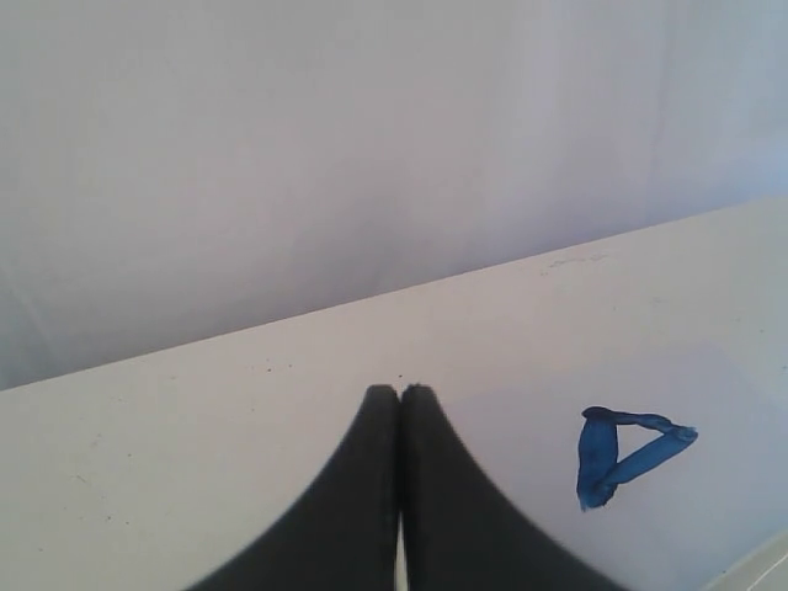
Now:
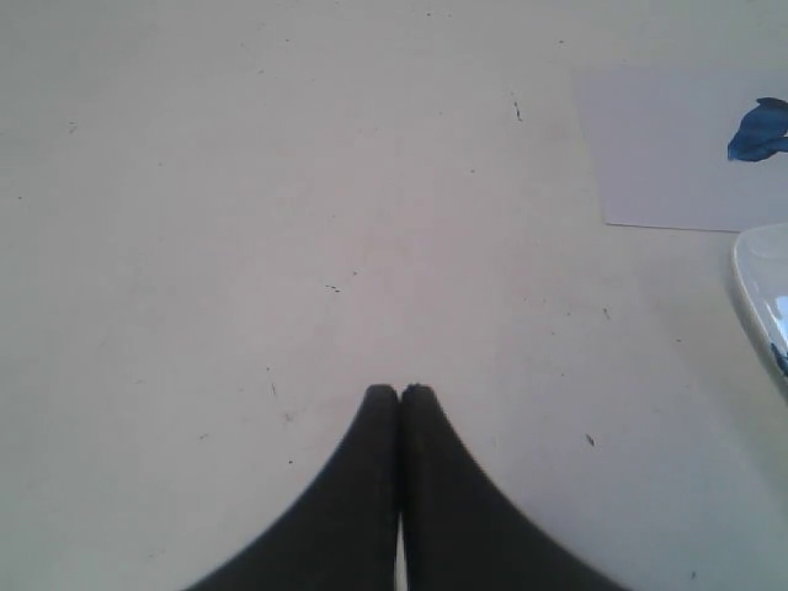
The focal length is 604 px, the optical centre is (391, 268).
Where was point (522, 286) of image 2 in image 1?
out of view
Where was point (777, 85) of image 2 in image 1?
[592, 390]
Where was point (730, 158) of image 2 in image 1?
[584, 513]
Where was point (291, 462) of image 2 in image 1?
out of view
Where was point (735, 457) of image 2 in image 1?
out of view
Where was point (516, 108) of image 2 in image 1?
hidden
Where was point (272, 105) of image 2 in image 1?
[138, 570]
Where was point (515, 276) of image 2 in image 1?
out of view
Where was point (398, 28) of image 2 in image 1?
[247, 397]
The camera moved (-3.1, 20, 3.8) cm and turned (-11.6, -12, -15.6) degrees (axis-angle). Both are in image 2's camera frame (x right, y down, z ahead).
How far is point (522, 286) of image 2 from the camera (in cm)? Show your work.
Same point in image 1: out of view, so can't triangulate
Depth ≈ 31.2 cm
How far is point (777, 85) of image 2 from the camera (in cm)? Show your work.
Same point in image 1: (592, 390)
Lens distortion: small
With the camera's turn undone = (592, 390) rotated by (11.6, 12, 15.6) degrees = (708, 343)
Disparity in y = 343 - 85 = 258 px
Pixels from centre = 343 - 268 = 75 px
Depth = (focal length · move down - pixels from centre · move ahead) / disparity = (604 · 20 - 75 · 3.8) / 258 = (12080 - 285) / 258 = 11795 / 258 = 45.7 cm
